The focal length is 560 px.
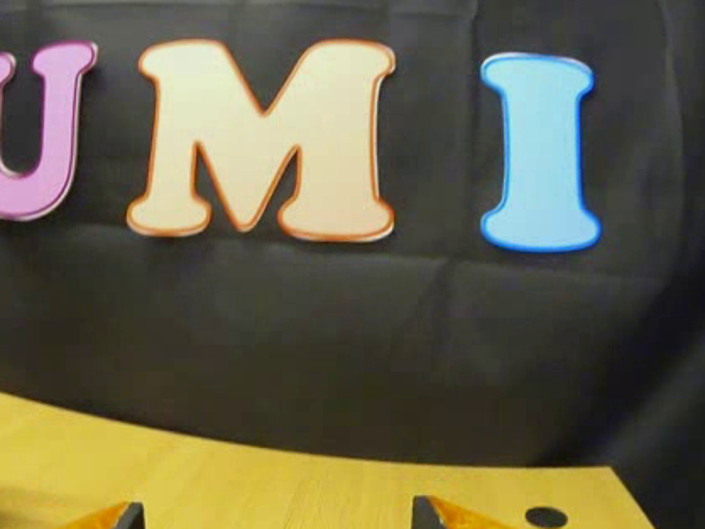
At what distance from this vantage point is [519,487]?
65.0 centimetres

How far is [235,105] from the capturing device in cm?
68.4

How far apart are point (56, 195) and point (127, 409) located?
0.382 metres

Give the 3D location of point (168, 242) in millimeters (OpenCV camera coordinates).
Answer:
(-250, -34, 702)

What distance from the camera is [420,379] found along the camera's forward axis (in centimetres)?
71.0

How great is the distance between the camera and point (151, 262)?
0.705 m

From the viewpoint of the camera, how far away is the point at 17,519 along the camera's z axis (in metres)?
0.432

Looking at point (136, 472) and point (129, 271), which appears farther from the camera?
point (129, 271)

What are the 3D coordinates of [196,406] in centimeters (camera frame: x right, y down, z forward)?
(-22.0, 23.4, 72.7)

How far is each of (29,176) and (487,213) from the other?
667 millimetres

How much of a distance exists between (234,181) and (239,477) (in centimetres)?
43.9

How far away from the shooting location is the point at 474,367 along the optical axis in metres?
0.704

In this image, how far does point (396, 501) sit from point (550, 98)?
2.054ft

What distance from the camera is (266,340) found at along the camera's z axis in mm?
712

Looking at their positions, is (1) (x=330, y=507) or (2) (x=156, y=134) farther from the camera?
(2) (x=156, y=134)

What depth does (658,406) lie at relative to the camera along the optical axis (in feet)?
2.332

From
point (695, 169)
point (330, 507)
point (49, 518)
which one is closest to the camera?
point (49, 518)

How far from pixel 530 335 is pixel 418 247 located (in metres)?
0.204

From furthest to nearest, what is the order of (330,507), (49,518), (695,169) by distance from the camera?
(695,169)
(330,507)
(49,518)

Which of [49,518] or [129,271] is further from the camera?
[129,271]

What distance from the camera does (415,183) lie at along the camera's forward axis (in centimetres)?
68.8

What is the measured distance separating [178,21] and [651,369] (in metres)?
0.909

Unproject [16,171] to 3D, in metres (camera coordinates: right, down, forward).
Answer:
(-0.516, -0.166, 0.704)
